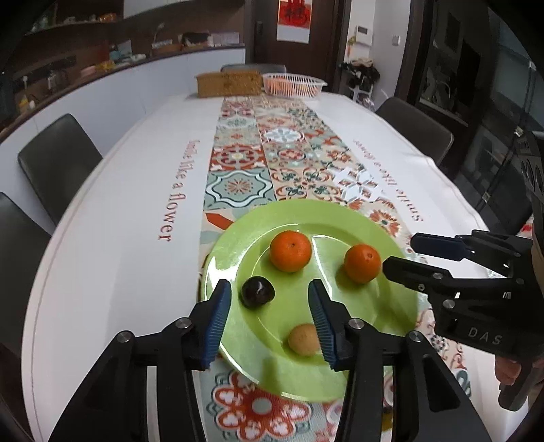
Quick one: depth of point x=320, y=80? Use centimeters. It's roughly 70.9 cm from the lens.
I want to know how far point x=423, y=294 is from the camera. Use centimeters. 19.5 cm.
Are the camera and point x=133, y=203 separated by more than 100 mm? yes
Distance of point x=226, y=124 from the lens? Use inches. 18.4 in or so.
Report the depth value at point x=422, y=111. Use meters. That's 1.345 m.
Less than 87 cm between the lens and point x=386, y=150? yes
